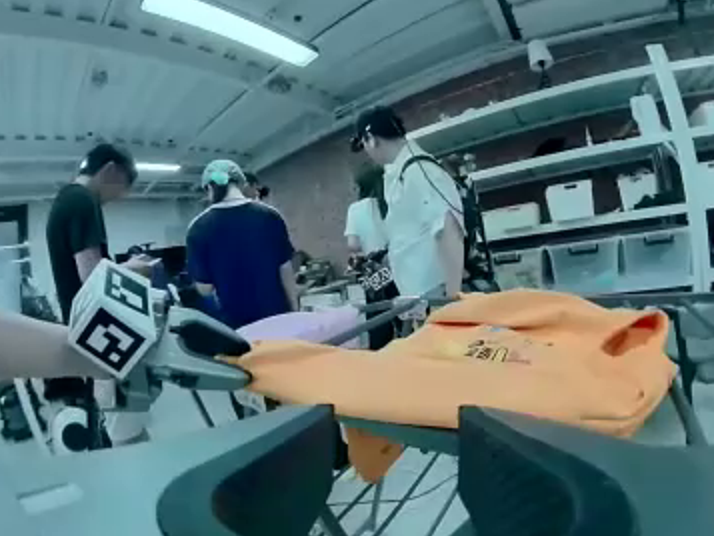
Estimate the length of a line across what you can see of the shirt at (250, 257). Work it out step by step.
Actual span ~ 41.9 cm
Opposite edges: (192, 276), (290, 245)
Apparent span = sqrt((290 - 192)**2 + (276 - 245)**2) = 103 px
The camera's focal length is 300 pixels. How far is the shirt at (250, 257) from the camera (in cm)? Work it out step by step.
Depth = focal length * actual span / apparent span = 300 * 41.9 / 103 = 122.0 cm
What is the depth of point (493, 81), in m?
2.368
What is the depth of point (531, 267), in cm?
174.0
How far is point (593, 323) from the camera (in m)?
0.347
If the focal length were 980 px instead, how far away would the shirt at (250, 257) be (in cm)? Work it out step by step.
Depth = focal length * actual span / apparent span = 980 * 41.9 / 103 = 398.7 cm
